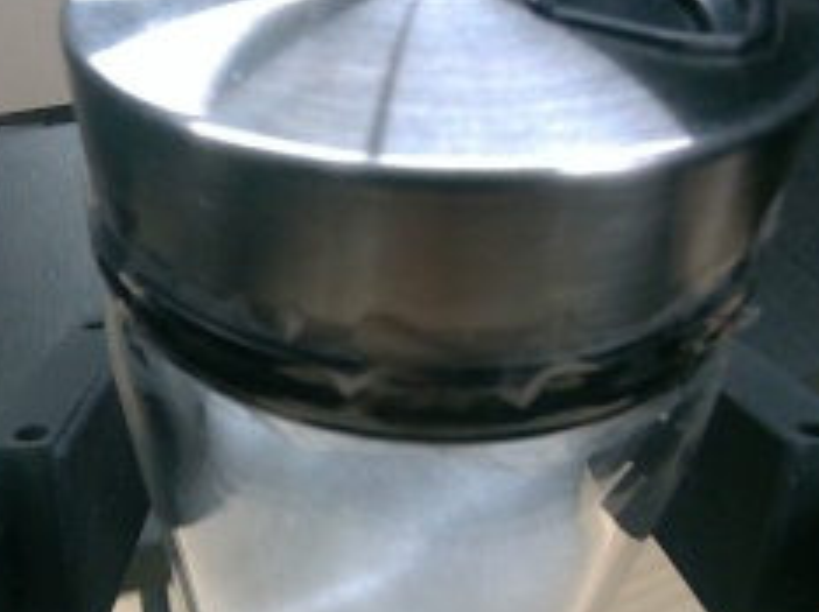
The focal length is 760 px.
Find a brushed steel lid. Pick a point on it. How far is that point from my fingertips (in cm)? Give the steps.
Where the fingertips would meet: pixel (394, 337), depth: about 11.2 cm
Brushed steel lid: pixel (446, 92), depth: about 5.1 cm
Forward = object depth - fingertip depth = 5.1 - 11.2 = -6.1 cm
Right of the fingertips: about -0.2 cm
Down from the fingertips: about -2.0 cm
Distance = sqrt(forward^2 + right^2 + down^2) = sqrt((-6.1)^2 + (-0.2)^2 + (-2.0)^2) = 6.4 cm
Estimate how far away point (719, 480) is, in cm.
8.1
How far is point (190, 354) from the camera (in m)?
0.06
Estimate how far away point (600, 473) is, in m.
0.06
